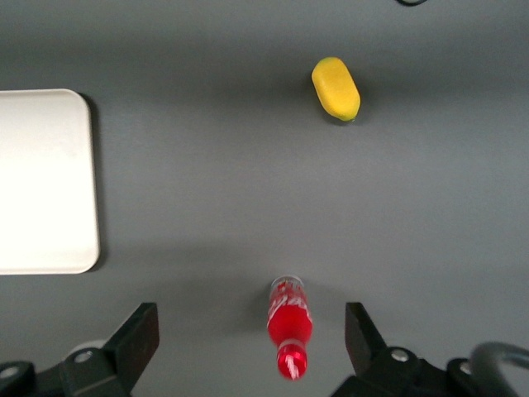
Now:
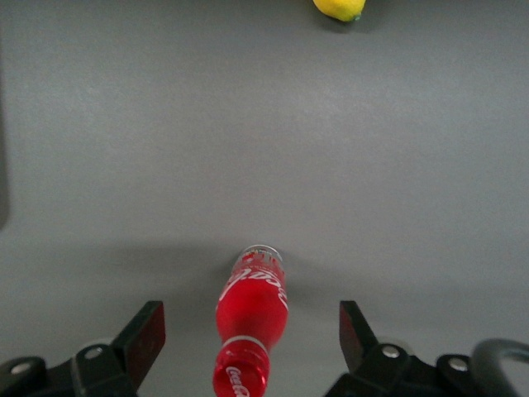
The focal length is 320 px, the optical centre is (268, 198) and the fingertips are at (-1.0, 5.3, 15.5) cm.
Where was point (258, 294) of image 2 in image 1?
[294, 312]
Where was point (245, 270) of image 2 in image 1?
[284, 297]
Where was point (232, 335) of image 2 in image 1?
[283, 340]
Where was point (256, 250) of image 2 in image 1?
[286, 280]
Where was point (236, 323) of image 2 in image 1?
[285, 332]
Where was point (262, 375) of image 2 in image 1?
[303, 362]
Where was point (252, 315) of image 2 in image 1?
[293, 326]
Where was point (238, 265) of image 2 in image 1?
[276, 292]
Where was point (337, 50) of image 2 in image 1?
[340, 138]
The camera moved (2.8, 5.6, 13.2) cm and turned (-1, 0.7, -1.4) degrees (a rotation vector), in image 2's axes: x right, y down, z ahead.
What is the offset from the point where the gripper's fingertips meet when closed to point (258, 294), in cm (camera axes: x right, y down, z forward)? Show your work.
Match in image 1: (294, 312)
Lens distortion: small, but there's too little parallax to triangulate reliably
Estimated depth ≈ 20.3 cm
Right of the camera = (x − centre x) × depth / focal length = (258 − 268) × 20.3 / 320 = -0.6 cm
Down from the camera = (y − centre y) × depth / focal length = (294 − 198) × 20.3 / 320 = 6.1 cm
Offset = (right, down, depth) − fingertips = (-0.6, 6.1, 20.3) − (-1.0, 5.3, 15.5) = (0.4, 0.8, 4.8) cm
Would closing now pinch that exact spot? no
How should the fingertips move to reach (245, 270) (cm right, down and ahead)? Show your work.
Match in image 1: (284, 297)
Lens distortion: small
With the camera's turn undone = (284, 297) rotated by (1, -0.7, 1.4) degrees = (278, 291)
Disparity in x = 278 − 245 = 33 px
Pixels from centre = 278 − 268 = 10 px
Depth = (focal length × move right − pixels from centre × move ahead) / disparity = (320 × 2.8 − 10 × 13.2) / 33 = (896 − 132) / 33 = 764 / 33 = 23.2 cm
Right of the camera = (x − centre x) × depth / focal length = (245 − 268) × 23.2 / 320 = -1.7 cm
Down from the camera = (y − centre y) × depth / focal length = (270 − 198) × 23.2 / 320 = 5.2 cm
Offset = (right, down, depth) − fingertips = (-1.7, 5.2, 23.2) − (-1.0, 5.3, 15.5) = (-0.7, -0.1, 7.7) cm
Would closing now pinch that exact spot? no
